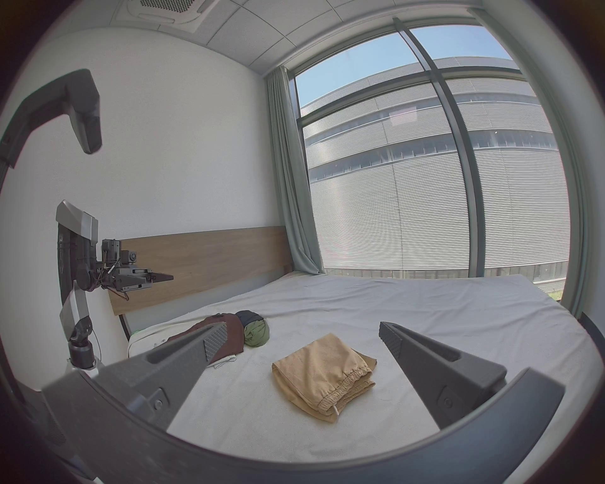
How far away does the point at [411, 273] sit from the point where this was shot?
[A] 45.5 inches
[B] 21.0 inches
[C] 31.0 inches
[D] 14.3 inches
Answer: [A]
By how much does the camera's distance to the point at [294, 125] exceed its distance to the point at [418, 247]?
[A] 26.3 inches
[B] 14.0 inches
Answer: [B]
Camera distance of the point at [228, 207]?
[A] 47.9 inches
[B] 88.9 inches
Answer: [A]
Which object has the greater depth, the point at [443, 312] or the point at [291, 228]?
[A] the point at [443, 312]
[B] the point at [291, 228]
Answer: [B]
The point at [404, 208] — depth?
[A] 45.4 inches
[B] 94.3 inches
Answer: [A]
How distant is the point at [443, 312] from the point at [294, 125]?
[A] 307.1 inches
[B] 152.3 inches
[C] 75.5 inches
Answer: [C]
